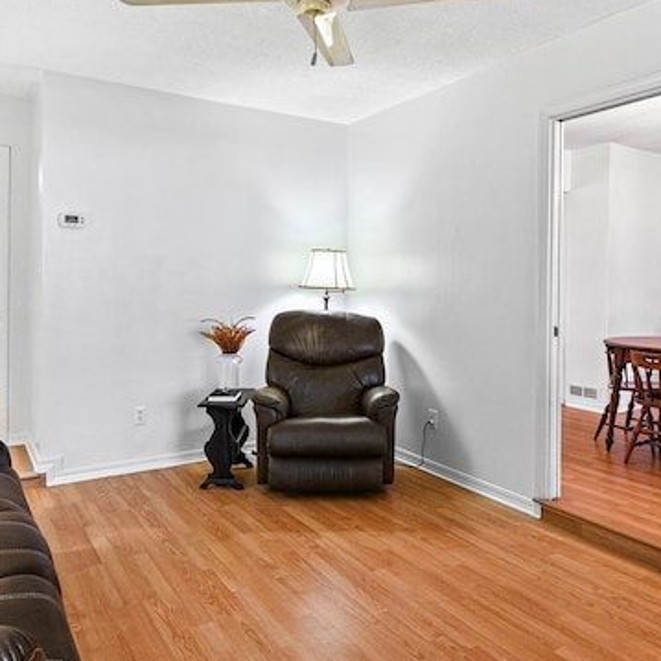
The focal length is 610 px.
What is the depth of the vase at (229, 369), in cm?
418.4
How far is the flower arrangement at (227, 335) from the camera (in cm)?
417.6
